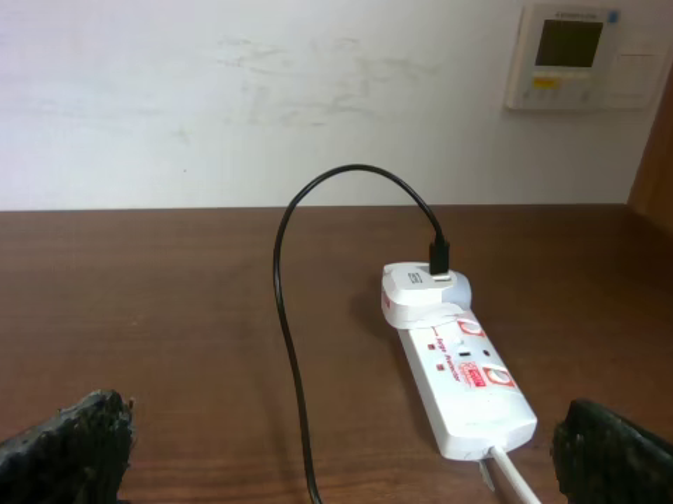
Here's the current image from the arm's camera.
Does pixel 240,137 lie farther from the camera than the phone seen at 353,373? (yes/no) Not in this picture.
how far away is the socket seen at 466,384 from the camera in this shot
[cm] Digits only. 30.7
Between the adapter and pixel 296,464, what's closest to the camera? pixel 296,464
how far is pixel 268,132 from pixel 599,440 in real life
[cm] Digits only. 54.6
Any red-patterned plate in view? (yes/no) No.
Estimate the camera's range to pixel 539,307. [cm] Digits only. 44.1
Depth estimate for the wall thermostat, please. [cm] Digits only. 56.7
